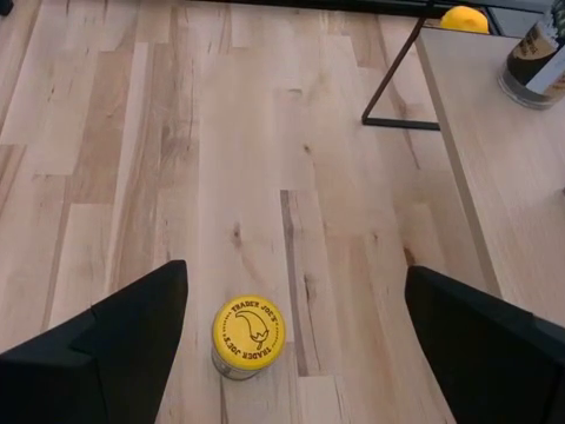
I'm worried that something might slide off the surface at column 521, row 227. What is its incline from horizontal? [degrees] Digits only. 0
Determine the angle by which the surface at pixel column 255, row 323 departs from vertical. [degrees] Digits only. 87
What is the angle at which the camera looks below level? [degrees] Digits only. 61
